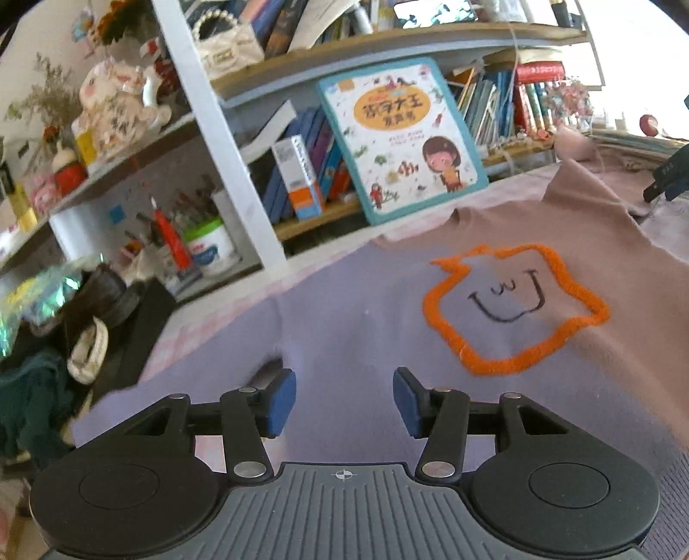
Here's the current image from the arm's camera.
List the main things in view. Sweater, checked cloth, children's book, shelves, books, ornaments, white tub, gripper
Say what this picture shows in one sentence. A gripper faces a two-tone sweater with a smiley design, laid out in front of cluttered shelves.
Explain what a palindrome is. A palindrome is a word or phrase that reads the same forwards and backwards, such as "level".
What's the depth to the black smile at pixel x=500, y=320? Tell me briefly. Approximately 22.1 cm.
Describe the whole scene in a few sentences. A purple and brownish-pink sweater with a smiling face outlined in orange is spread over a pink and white checked surface. Behind it are shelves crowded with books, ornaments and other small items, with a children's book propped up in front. A black and grey gripper with blue-tipped fingers reaches in from the bottom.
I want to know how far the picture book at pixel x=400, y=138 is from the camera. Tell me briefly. Close to 50.0 cm.
